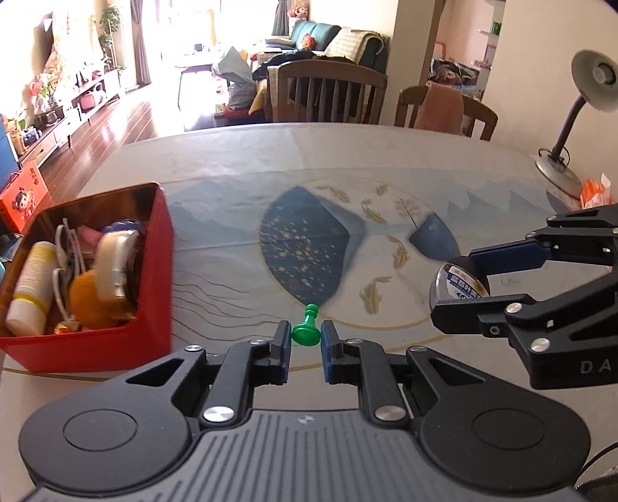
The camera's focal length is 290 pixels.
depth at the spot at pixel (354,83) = 108.5 centimetres.
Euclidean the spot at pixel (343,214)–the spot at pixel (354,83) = 99.1 centimetres.
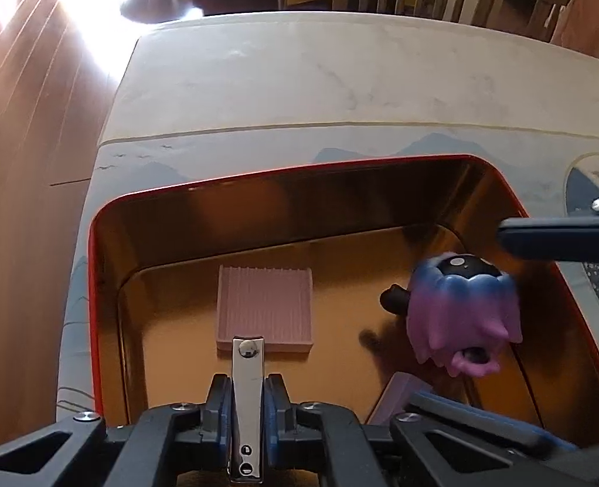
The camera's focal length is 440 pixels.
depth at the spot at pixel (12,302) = 96.6 centimetres.
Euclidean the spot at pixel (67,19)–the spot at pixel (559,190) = 243.3 centimetres.
